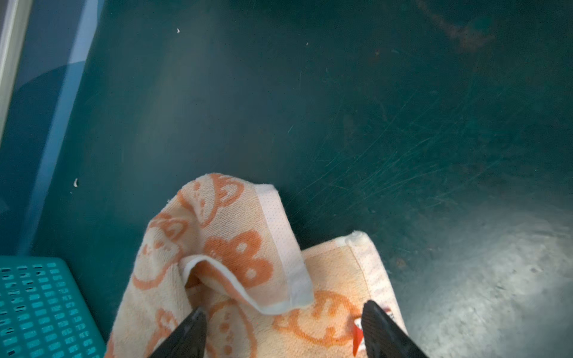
<question>To bring the cloth at [221, 259] into line with the stationary gripper, toward which side of the picture should it be moved?</question>
<answer>right</answer>
<question>Imagine someone sliding the cloth at [221, 259] over to the teal basket at [66, 322]. Right or left, in the image?</question>
<answer>left</answer>
<question>Is 0.04 metres forward too far, in the sense that the gripper's fingertips would go past the teal basket at [66, 322]?</question>
<answer>No.</answer>
<question>If the goal is to close the gap to the teal basket at [66, 322], should the gripper travel up or down in the image?</question>
<answer>down</answer>
